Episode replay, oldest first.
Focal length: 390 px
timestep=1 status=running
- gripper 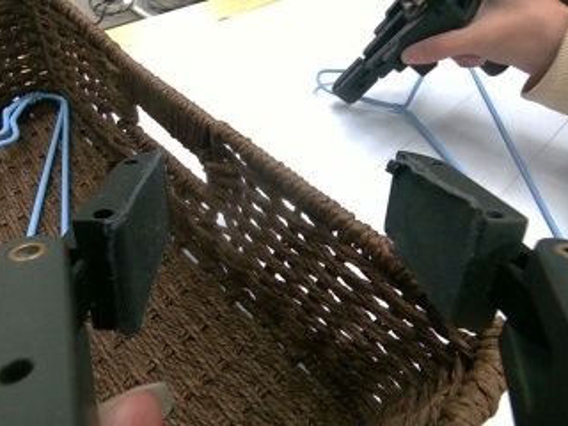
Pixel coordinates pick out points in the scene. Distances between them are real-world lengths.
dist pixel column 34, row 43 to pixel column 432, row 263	0.355 meters
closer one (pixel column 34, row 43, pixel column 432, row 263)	pixel column 432, row 263
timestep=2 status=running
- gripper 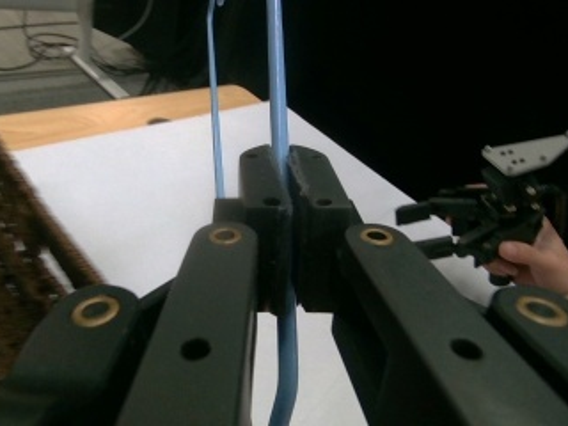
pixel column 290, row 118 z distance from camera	0.696 meters
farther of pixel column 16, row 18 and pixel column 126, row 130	pixel column 16, row 18
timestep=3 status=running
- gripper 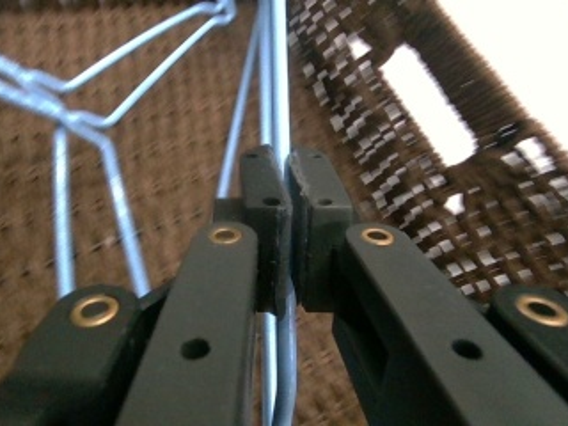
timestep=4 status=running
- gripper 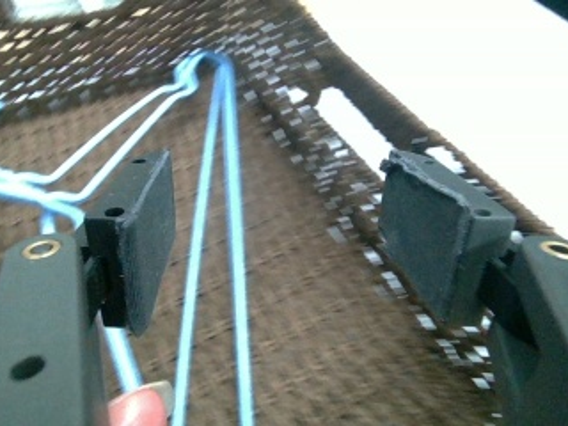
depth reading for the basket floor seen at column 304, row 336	0.243 meters
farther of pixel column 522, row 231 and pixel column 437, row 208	pixel column 522, row 231
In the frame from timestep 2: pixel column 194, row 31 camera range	1.726 meters
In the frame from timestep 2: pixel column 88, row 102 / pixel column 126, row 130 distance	1.391 meters
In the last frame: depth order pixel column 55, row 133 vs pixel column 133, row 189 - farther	pixel column 55, row 133
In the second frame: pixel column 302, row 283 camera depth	0.093 meters
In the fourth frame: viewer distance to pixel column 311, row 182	0.306 meters
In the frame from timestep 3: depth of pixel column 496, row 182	0.207 meters
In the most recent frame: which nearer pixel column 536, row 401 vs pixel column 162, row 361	pixel column 536, row 401
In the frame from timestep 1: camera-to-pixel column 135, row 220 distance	0.083 meters
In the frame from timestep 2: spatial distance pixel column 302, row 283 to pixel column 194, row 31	1.887 meters
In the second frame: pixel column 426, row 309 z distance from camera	0.063 meters
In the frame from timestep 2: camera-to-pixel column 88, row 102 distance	1.650 meters
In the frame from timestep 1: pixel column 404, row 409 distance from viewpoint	0.170 meters
